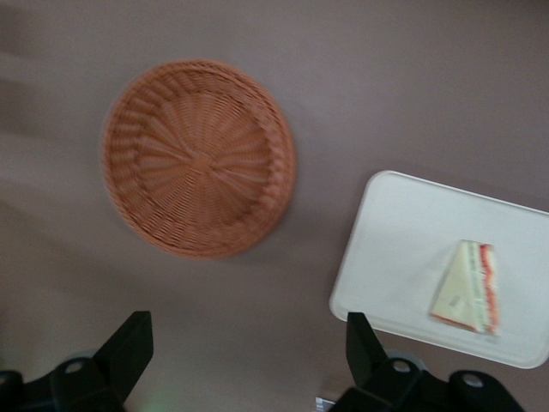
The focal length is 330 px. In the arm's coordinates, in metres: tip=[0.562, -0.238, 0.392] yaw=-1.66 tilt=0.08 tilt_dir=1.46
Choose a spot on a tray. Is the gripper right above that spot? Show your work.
Tray: pixel (403, 250)
Going straight down, the gripper lands at: (286, 203)
Offset right in the picture ≈ 0.192 m
Offset up in the picture ≈ -0.078 m
Picture right, in the arm's axes = (cos(yaw), sin(yaw)) = (cos(-1.66), sin(-1.66)) = (-0.089, -0.996)
Picture up, in the arm's axes = (-sin(yaw), cos(yaw)) = (0.996, -0.089)
Move = offset right · picture right + offset up · picture up = 0.192 · (-0.089, -0.996) + (-0.078) · (0.996, -0.089) = (-0.095, -0.184) m
Target = tip + move = (0.562, -0.238) + (-0.095, -0.184) = (0.467, -0.422) m
Distance to move = √((-0.095)² + (-0.184)²) = 0.207 m
Lined up (within 0.02 m)? 0.207 ≥ 0.02, so no
